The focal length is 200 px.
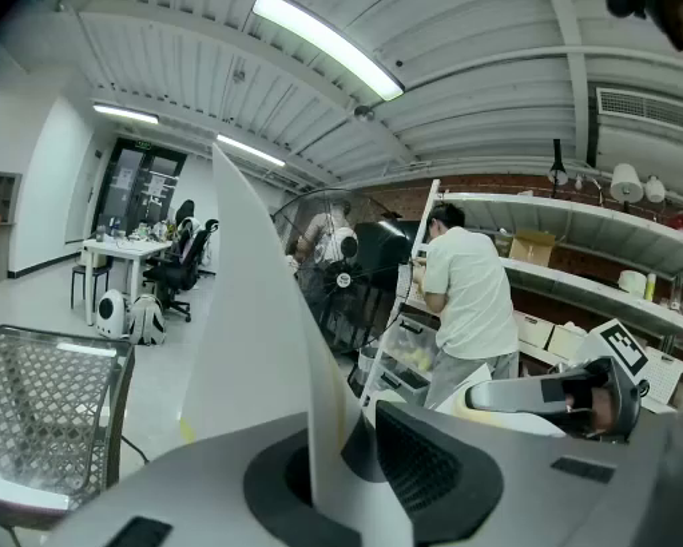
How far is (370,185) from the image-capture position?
10.951ft

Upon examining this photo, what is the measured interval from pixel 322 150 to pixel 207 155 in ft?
9.026

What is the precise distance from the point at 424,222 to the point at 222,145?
4.440 m

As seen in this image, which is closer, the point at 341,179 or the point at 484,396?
the point at 484,396

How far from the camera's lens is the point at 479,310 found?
2.523 feet

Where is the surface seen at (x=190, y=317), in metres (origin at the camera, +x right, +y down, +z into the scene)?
(-1.902, 0.493, 2.217)

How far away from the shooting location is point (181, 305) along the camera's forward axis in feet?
7.658

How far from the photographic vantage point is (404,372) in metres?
1.478

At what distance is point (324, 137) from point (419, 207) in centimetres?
189.2

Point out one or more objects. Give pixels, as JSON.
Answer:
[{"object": "sheet", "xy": [270, 347]}]

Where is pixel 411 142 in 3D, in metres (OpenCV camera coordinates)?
(0.876, -1.782, 2.412)

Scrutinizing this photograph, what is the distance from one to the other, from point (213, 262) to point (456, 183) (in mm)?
5309

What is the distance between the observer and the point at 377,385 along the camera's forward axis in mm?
1572

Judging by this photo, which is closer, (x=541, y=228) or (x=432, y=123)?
(x=541, y=228)

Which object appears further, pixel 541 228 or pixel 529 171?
pixel 529 171

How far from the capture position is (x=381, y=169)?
329.7 cm

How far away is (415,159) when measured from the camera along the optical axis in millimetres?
2681

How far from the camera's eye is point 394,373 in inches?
57.06
